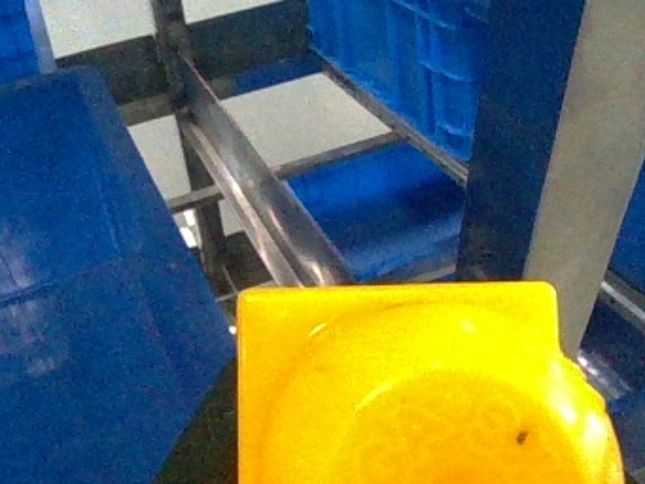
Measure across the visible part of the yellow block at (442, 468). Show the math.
Physical size ≈ 3.5 cm
Edge pixels: (239, 468), (623, 468)
Size in the image = 623 − 239 = 384 px
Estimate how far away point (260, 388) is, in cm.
7.5
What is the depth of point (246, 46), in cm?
101.7
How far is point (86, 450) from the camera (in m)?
0.488
